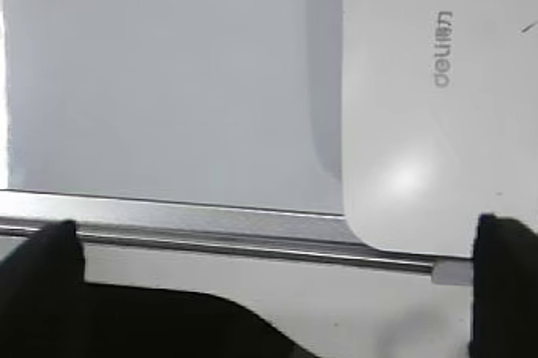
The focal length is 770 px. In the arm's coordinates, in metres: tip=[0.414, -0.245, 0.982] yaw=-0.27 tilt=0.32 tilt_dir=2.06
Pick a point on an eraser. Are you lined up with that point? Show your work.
Eraser: at (448, 27)
Spot straight below the gripper: (356, 111)
Gap right in the image ≈ 0.028 m
Gap up in the image ≈ 0.026 m
Image right, in the arm's axes = (cos(yaw), sin(yaw)) = (cos(-0.27), sin(-0.27)) = (0.964, -0.267)
Image up, in the arm's axes = (-sin(yaw), cos(yaw)) = (0.267, 0.964)
Move = gap right × image right + gap up × image up = 0.028 × (0.964, -0.267) + 0.026 × (0.267, 0.964) = (0.034, 0.018) m
Target = tip + move = (0.414, -0.245) + (0.034, 0.018) = (0.448, -0.227) m
Length of the move = √(0.034² + 0.018²) = 0.038 m
Lined up (within 0.02 m)? 0.038 ≥ 0.02, so no
